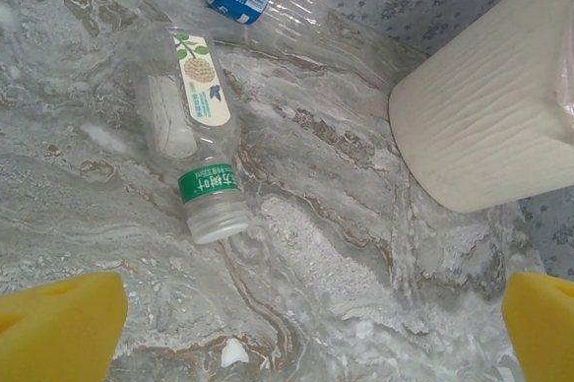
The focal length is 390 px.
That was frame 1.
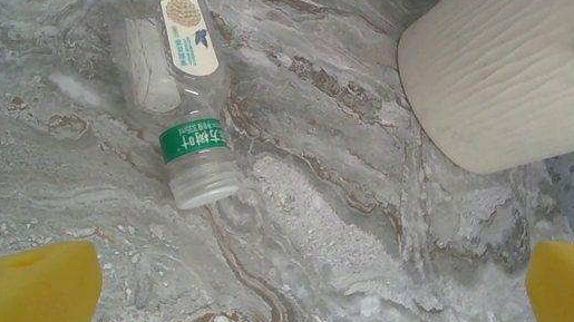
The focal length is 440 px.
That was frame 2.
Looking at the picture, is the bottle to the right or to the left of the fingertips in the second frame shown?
Left.
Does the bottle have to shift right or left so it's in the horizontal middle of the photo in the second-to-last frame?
Right.
